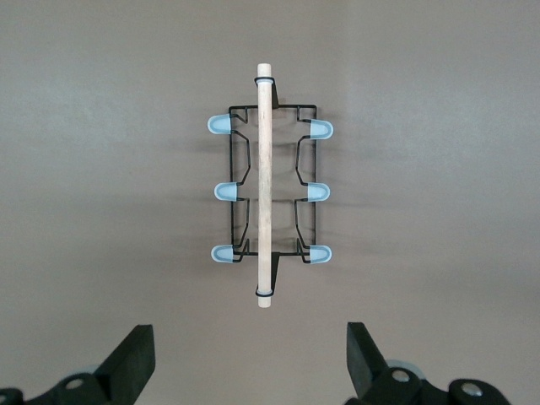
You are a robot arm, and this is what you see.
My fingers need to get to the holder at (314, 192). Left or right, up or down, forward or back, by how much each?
I'd say 68 mm right, 55 mm up and 302 mm forward.
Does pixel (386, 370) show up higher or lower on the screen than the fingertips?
Pixel (386, 370) is lower in the picture.
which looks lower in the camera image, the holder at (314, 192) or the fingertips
In the camera image, the fingertips appear lower than the holder at (314, 192).
